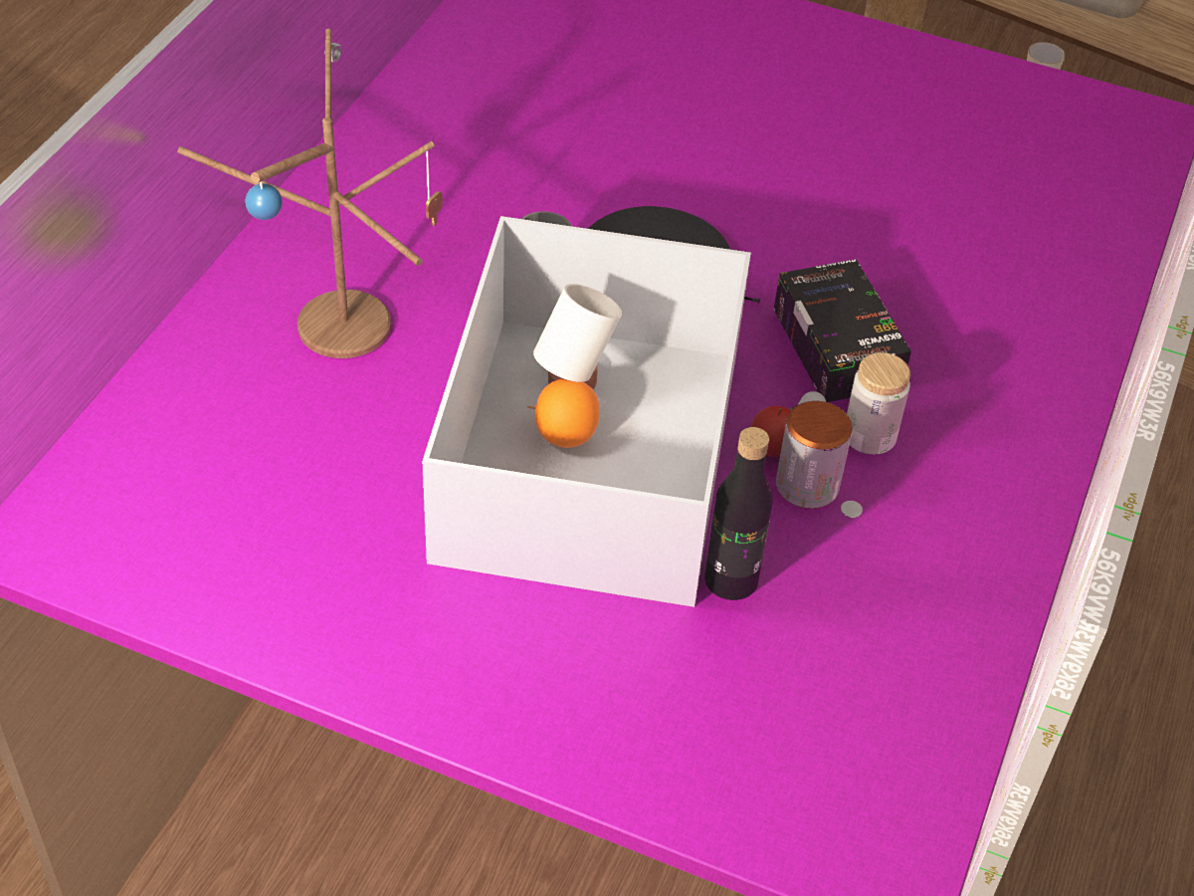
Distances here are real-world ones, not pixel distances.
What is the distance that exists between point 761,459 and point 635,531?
0.159 m

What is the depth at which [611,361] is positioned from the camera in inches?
86.35

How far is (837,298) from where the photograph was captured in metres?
2.199

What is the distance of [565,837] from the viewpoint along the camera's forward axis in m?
2.740

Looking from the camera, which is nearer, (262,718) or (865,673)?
(865,673)

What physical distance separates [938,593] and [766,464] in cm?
25.9

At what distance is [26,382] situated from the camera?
1968 millimetres

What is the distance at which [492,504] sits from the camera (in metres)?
1.877

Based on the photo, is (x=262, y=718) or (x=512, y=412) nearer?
(x=512, y=412)

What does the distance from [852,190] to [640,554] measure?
30.76 inches

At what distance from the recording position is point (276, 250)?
2309 millimetres

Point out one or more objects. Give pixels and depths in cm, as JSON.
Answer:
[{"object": "can", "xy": [813, 454], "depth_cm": 197.8}, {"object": "bottle", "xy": [740, 522], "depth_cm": 185.7}]

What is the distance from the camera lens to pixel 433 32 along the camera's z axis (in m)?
2.651

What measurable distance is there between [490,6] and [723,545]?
1.159 metres

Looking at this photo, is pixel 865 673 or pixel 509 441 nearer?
pixel 865 673

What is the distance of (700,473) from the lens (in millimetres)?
2076

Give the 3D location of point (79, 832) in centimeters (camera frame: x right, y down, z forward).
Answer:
(-71.6, 53.2, 245.6)

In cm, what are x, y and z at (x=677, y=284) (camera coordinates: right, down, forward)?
(9.6, -19.7, 213.8)
